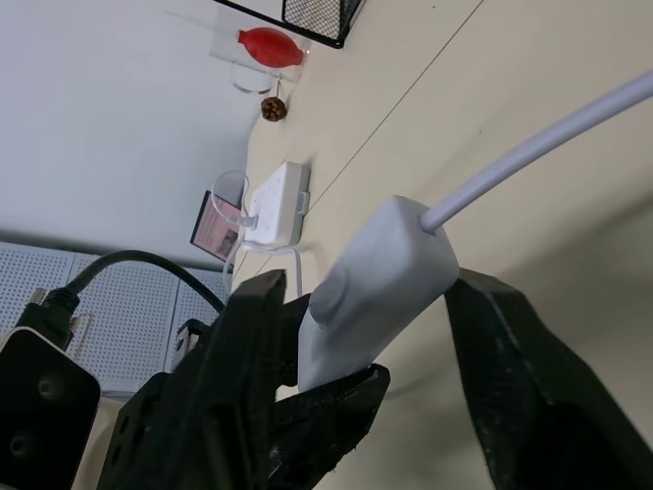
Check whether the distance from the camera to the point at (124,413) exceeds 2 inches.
Yes
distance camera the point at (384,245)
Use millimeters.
85 millimeters
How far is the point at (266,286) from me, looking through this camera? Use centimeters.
8 centimeters
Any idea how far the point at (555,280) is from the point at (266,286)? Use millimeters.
106 millimeters
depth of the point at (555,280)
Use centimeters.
14 centimeters
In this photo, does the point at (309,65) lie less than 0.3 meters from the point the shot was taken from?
No
